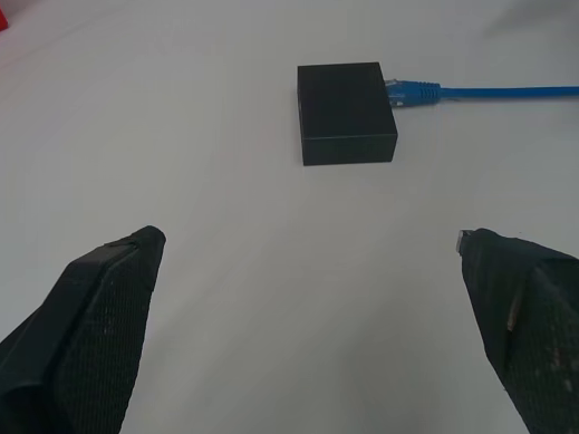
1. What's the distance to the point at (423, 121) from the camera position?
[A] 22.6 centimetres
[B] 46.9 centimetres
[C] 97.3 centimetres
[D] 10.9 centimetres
A
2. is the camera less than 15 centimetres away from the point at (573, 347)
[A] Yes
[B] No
A
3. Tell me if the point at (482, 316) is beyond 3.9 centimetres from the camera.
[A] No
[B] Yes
B
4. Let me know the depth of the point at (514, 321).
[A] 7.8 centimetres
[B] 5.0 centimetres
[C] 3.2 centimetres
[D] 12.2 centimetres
A
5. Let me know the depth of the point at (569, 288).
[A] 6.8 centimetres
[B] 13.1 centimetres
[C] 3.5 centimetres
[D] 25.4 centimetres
A
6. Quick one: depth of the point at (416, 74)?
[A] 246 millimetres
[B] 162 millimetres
A
